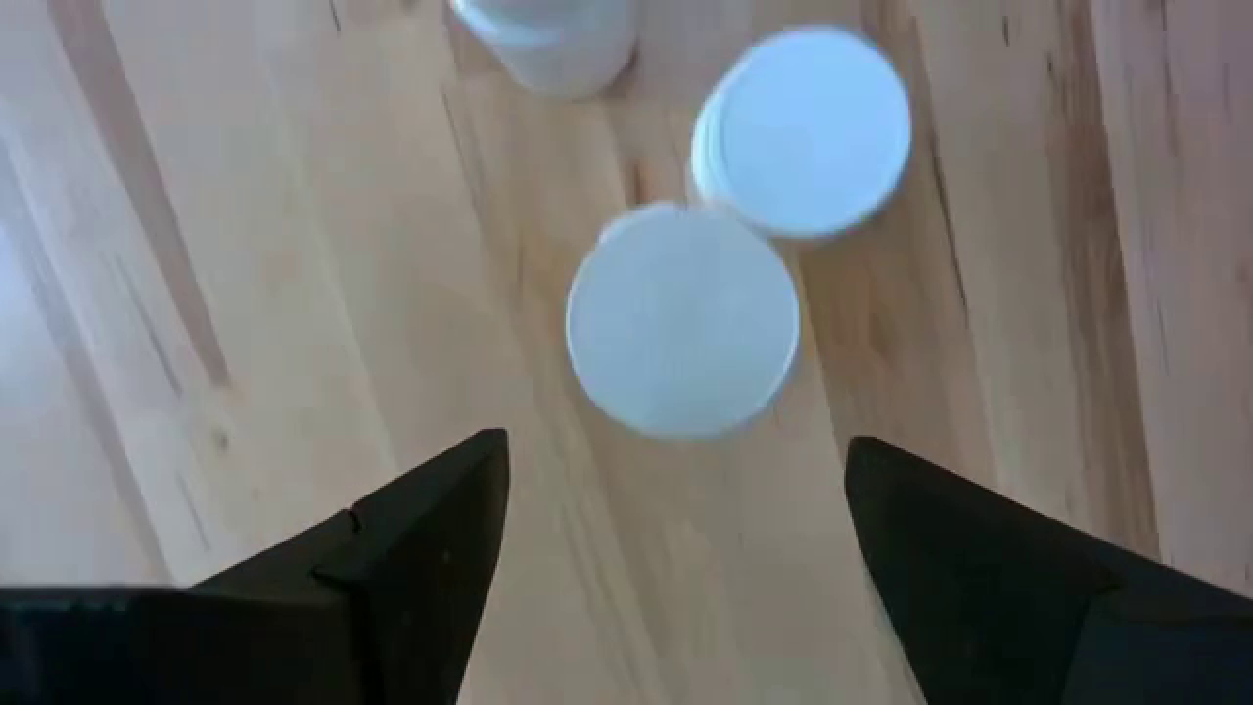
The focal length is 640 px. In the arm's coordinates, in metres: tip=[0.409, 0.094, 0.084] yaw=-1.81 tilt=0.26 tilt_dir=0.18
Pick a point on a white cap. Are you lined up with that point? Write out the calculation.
White cap: pixel (682, 320)
Where the gripper would land: (691, 447)
Offset right in the image ≈ -0.001 m
Offset up in the image ≈ 0.025 m
Image right, in the arm's axes = (cos(yaw), sin(yaw)) = (cos(-1.81), sin(-1.81)) = (-0.237, -0.972)
Image up, in the arm's axes = (-sin(yaw), cos(yaw)) = (0.972, -0.237)
Move = offset right · image right + offset up · image up = -0.001 · (-0.237, -0.972) + 0.025 · (0.972, -0.237) = (0.025, -0.005) m
Goal = tip + move = (0.409, 0.094) + (0.025, -0.005) = (0.434, 0.089) m
Distance to move = √(0.025² + (-0.005)²) = 0.025 m
Lined up (within 0.02 m)? 0.025 ≥ 0.02, so no
